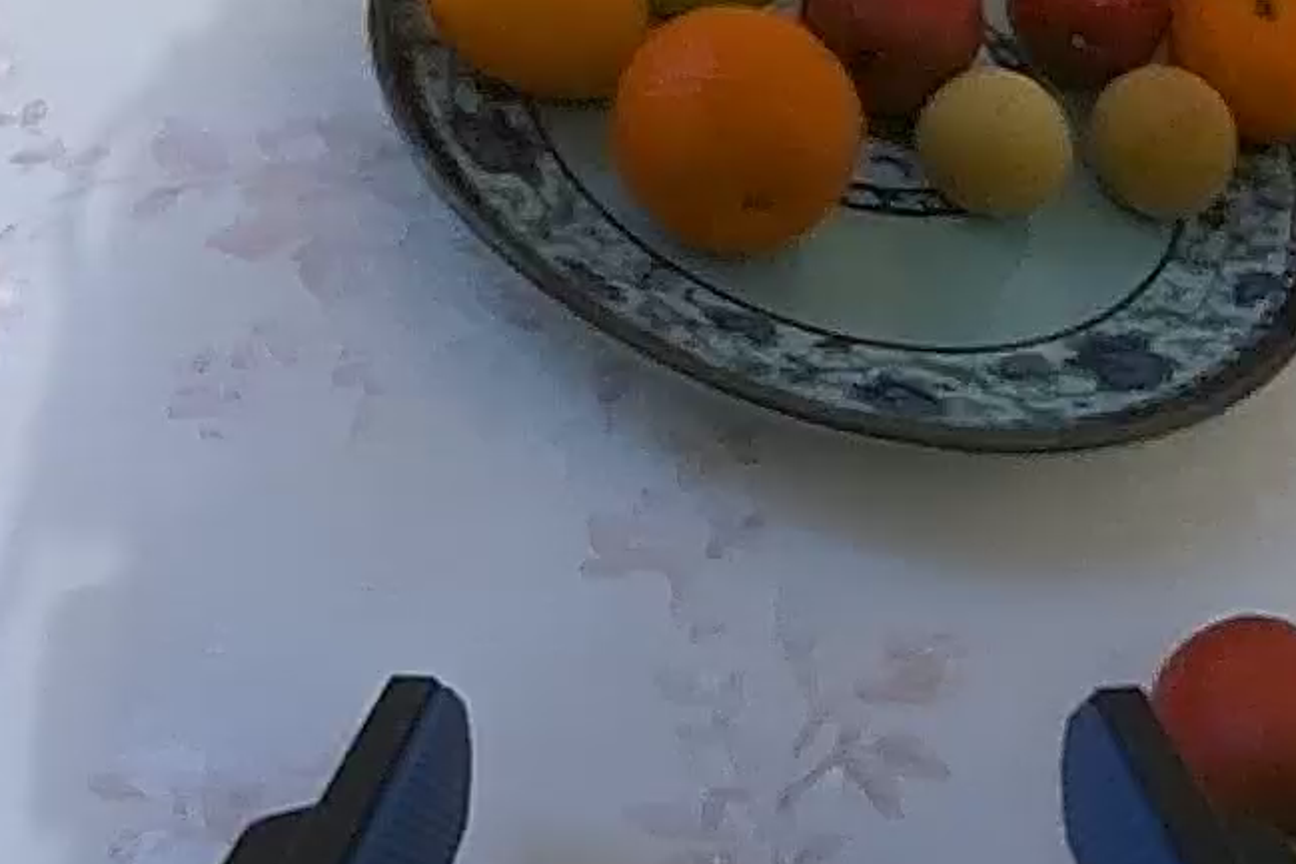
- Is the orange at 735,120 narrower than 6.4 cm or not?
- Yes
- To end up at the blue-patterned plate at 1081,328, should the orange at 735,120 be nudged left or right?
- Right
- In the image, is the red apple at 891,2 up or down from the blue-patterned plate at 1081,328?
- Up
- On screen, relative to the blue-patterned plate at 1081,328, is the orange at 735,120 up or down?
- Up
- Right or left? Which way must the red apple be moved for it to appear horizontally centred in the photo?
- Left
